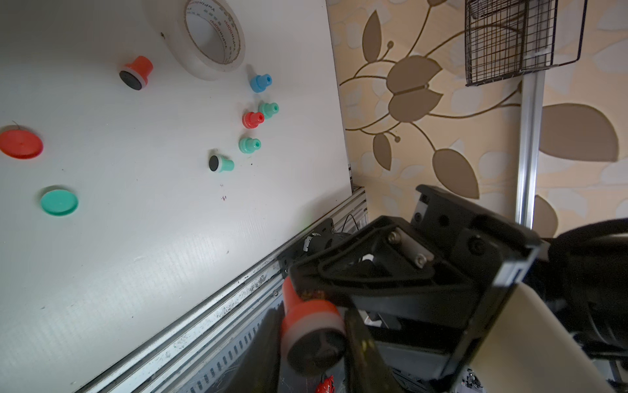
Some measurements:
the orange-red stamp seen at (311, 326) camera range: 77 millimeters
spatial distance the orange-red stamp seen at (311, 326) to the spot at pixel (118, 306): 322 millimeters
depth at the spot at pixel (387, 322): 117 millimeters
sensor-to-tape roll seen at (212, 34) distance: 346 millimeters
farther from lens, the spot at pixel (541, 178) or the spot at pixel (226, 287): the spot at pixel (541, 178)
closer to viewer the spot at pixel (258, 23) vs the spot at pixel (181, 28): the spot at pixel (181, 28)
